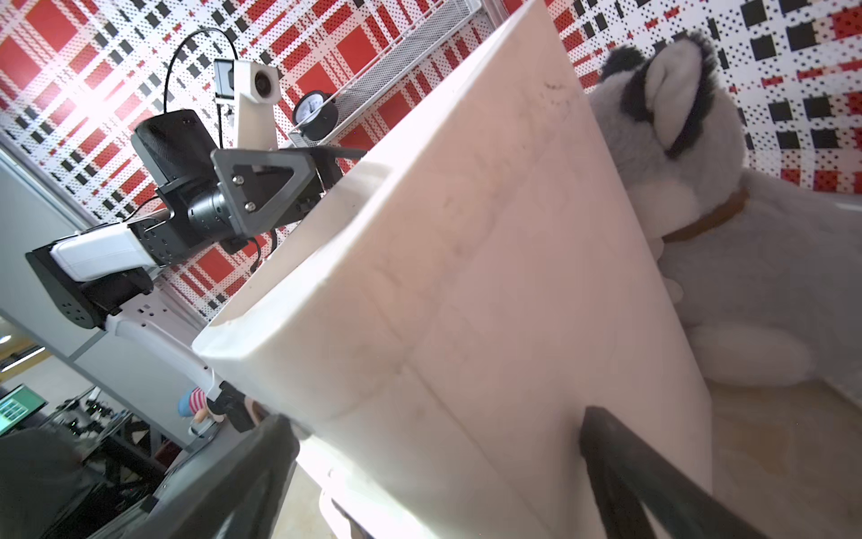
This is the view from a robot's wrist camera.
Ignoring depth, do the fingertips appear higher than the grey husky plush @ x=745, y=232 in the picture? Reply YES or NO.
NO.
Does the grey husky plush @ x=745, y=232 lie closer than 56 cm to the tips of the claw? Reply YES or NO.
YES.
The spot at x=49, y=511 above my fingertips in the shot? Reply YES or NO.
NO.
